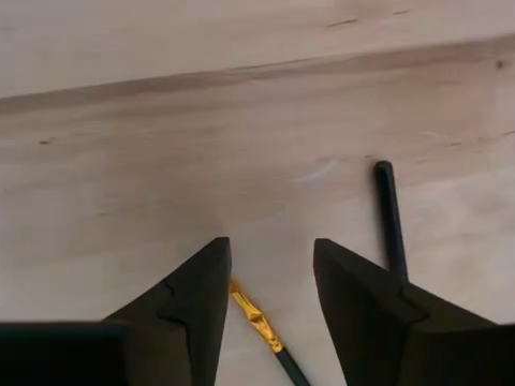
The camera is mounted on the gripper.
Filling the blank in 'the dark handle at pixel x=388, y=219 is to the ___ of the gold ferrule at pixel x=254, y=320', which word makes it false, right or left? left
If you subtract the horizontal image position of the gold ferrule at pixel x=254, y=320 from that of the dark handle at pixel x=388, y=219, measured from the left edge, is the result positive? yes
